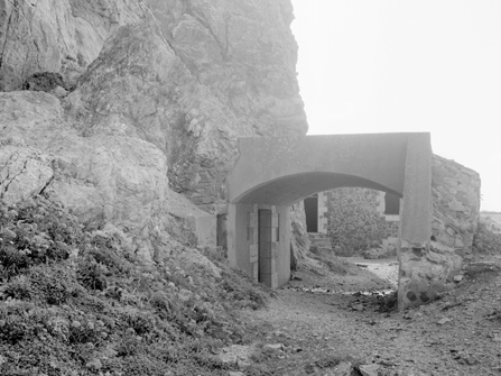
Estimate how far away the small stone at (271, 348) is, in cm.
638.9
